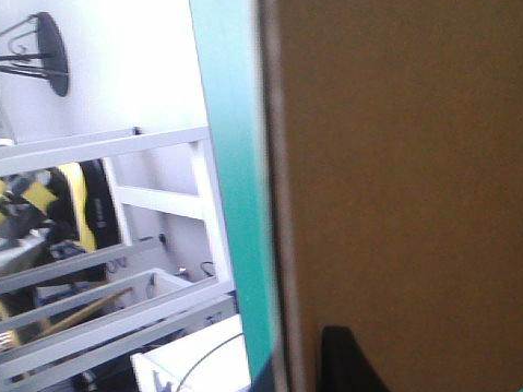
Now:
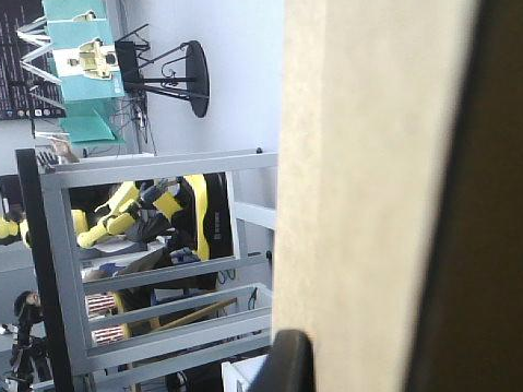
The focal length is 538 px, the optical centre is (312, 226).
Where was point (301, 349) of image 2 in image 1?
on the gripper
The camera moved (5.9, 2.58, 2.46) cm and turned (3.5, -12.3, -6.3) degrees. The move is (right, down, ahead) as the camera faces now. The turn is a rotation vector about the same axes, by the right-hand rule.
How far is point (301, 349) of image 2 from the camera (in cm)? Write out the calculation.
Same point in image 1: it moves with the camera, so can't triangulate
Depth ≈ 10.4 cm
